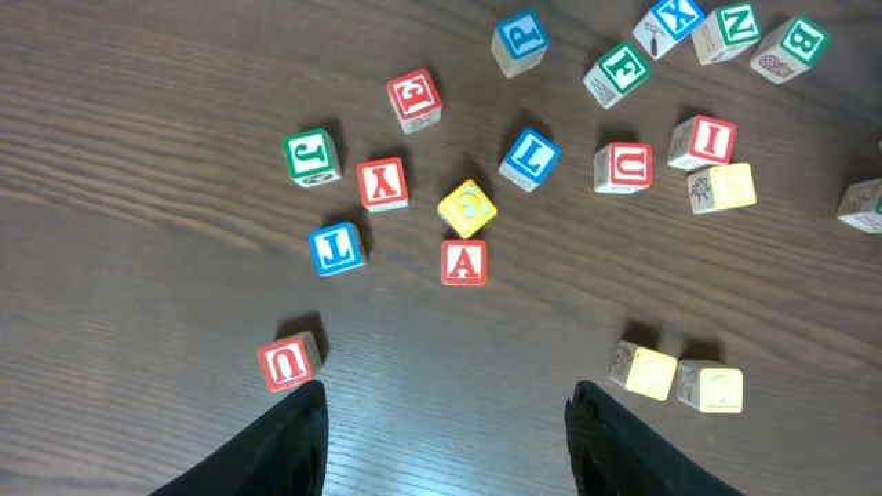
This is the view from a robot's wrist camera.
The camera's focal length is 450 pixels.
Can I get the width of the yellow block at (466, 211)?
=> about 0.031 m
